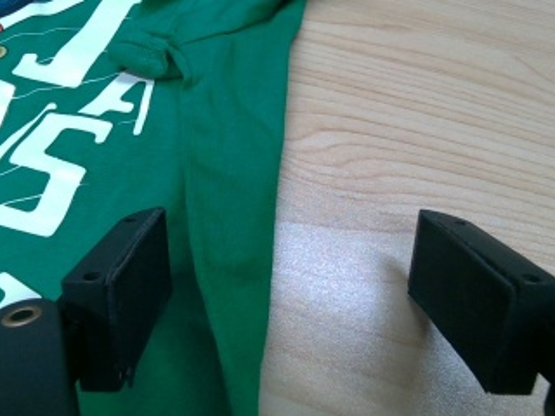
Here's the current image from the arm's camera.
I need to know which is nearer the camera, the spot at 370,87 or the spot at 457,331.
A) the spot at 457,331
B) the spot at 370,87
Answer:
A) the spot at 457,331
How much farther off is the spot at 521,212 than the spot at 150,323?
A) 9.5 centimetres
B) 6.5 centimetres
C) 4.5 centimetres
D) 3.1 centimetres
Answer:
C) 4.5 centimetres
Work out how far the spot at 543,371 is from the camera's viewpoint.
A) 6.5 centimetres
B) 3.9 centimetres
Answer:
A) 6.5 centimetres
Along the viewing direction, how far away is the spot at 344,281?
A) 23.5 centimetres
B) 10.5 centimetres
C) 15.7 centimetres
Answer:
B) 10.5 centimetres
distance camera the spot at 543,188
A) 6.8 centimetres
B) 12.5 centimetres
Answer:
B) 12.5 centimetres
